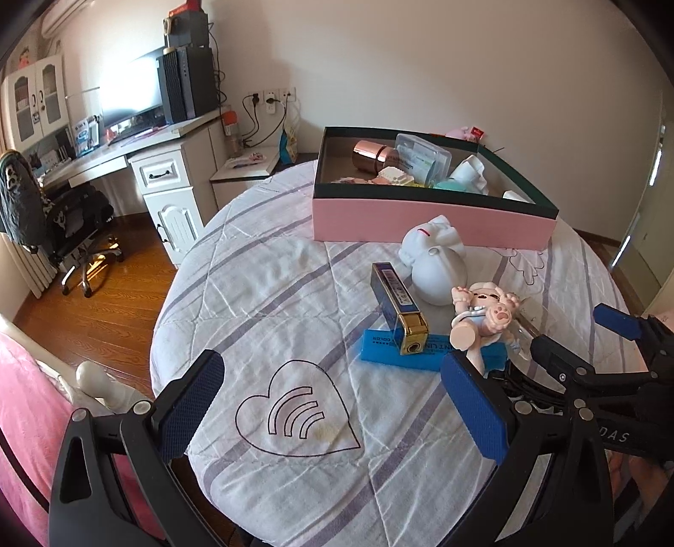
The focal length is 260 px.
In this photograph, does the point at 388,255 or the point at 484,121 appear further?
the point at 484,121

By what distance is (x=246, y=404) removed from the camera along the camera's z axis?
0.13 metres

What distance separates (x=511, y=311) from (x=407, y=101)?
1.38 meters

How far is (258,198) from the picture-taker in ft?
0.99

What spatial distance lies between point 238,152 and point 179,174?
43.4 cm

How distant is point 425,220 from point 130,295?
148.7cm

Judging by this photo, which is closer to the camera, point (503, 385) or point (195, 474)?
point (195, 474)

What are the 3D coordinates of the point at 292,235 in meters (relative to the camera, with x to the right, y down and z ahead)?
(-0.042, -0.037, 0.247)

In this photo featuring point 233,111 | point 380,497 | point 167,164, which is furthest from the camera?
point 233,111

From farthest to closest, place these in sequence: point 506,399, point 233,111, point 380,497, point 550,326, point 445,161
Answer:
point 233,111
point 445,161
point 550,326
point 380,497
point 506,399

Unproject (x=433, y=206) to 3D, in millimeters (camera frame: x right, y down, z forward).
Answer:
(86, -60, 217)

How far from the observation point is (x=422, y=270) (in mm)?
176

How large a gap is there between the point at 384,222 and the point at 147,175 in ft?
3.61

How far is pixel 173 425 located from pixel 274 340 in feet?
0.34

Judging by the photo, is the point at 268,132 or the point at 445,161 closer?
the point at 445,161

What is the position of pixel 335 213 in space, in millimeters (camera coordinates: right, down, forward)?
(-1, -53, 225)

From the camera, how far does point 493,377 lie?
0.13 meters

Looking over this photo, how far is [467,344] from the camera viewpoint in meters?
0.12

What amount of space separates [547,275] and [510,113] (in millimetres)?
1518

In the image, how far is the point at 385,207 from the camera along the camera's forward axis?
0.22 m

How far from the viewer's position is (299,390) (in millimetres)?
139

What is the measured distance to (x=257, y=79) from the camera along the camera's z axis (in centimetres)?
102.7

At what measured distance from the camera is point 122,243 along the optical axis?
1.42 meters
